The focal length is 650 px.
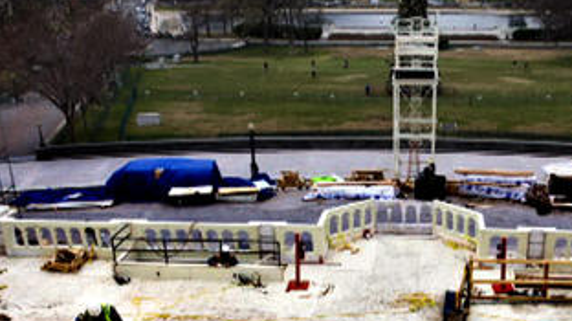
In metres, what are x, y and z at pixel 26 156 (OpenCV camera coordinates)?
(-13.09, -0.12, 36.35)

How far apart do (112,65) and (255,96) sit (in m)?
9.68

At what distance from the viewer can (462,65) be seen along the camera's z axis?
61703 millimetres

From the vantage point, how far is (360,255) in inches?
603

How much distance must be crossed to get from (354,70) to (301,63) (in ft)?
26.0

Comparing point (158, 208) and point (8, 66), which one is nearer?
point (158, 208)

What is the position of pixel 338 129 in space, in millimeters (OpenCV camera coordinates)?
(3117, -1810, 38242)

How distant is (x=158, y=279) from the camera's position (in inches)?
578

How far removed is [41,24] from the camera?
47.4 m

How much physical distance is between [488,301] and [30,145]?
103ft

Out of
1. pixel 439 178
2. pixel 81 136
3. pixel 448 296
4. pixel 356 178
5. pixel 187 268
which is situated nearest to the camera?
pixel 448 296

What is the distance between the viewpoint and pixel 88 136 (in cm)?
3997

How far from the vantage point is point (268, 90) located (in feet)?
167

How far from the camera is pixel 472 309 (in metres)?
12.5

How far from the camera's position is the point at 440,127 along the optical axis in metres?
35.8

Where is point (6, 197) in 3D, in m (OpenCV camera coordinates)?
(-10.66, 1.48, 27.49)

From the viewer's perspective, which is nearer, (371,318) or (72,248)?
(371,318)

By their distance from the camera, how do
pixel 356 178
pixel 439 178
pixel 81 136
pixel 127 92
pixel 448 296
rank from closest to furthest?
pixel 448 296, pixel 439 178, pixel 356 178, pixel 81 136, pixel 127 92

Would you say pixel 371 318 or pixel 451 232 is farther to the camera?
pixel 451 232

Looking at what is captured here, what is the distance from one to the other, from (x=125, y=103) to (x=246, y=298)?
123 ft

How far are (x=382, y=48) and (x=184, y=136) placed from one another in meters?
41.7

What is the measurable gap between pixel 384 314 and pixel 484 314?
1.99m

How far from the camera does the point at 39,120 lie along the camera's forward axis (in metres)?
44.7
